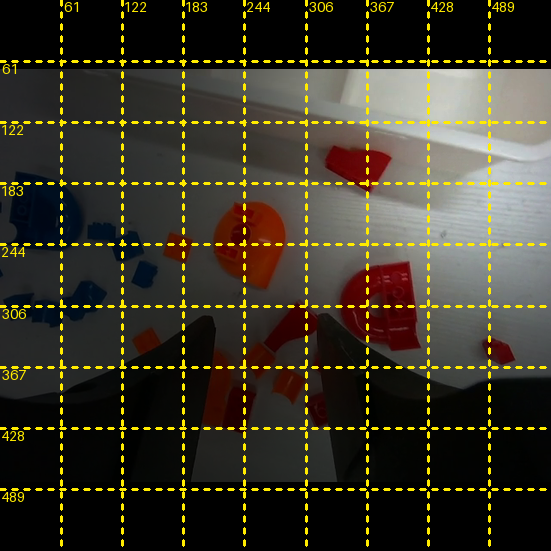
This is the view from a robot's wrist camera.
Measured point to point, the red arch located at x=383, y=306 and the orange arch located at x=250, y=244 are 8.2 cm apart.
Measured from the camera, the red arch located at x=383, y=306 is 18.8 cm away.
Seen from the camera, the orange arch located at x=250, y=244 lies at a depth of 19.4 cm.
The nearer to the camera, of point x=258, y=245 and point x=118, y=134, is point x=258, y=245.
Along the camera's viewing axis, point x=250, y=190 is 21.3 cm out.
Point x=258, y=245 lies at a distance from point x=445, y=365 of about 13.1 cm.
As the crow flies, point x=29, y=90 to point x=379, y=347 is 28.9 cm.
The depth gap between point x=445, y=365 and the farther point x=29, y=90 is 3.1 cm.
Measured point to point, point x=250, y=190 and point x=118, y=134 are 9.8 cm apart.
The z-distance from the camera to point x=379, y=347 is 20.6 cm.
